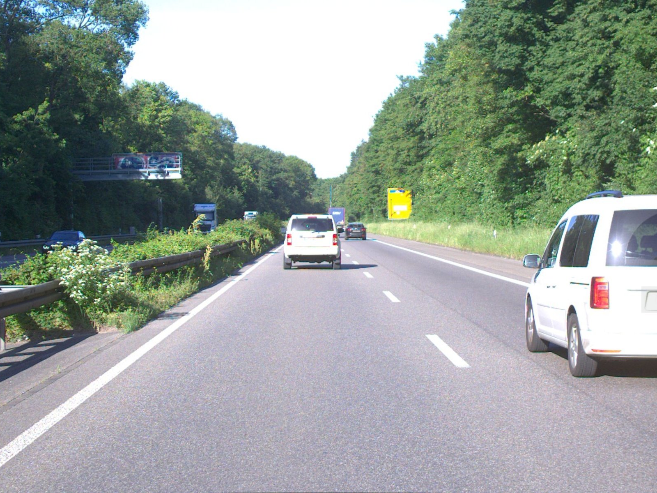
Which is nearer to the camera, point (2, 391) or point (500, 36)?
point (2, 391)

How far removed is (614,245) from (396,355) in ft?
12.0

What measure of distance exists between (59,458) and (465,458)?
261 cm

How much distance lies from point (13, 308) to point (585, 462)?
9.62m

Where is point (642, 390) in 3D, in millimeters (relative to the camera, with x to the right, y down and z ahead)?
(2869, 1307, 12865)

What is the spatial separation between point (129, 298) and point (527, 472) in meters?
13.2

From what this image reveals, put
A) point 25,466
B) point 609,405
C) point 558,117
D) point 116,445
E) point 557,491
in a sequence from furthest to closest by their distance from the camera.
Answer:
1. point 558,117
2. point 609,405
3. point 116,445
4. point 25,466
5. point 557,491

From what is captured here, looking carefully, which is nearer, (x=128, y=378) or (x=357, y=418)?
(x=357, y=418)

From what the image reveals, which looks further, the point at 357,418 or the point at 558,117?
the point at 558,117

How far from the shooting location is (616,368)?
12586 mm

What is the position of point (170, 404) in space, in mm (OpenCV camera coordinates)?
(-1304, 1291, 11576)

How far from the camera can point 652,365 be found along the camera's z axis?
1218cm

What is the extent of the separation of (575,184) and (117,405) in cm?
5710

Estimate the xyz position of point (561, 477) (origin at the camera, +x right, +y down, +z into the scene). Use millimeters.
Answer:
(1395, 1372, 8448)

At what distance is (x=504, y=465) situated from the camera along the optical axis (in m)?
8.85

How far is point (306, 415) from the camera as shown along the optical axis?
11.1 metres

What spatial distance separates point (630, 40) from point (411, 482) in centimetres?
4849

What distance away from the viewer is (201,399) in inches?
472

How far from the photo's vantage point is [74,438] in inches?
385

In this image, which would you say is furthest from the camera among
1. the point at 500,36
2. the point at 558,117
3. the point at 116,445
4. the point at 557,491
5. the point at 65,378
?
the point at 558,117

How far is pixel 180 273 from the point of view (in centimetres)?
3088

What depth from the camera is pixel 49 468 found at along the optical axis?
862 centimetres

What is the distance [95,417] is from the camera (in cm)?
1084
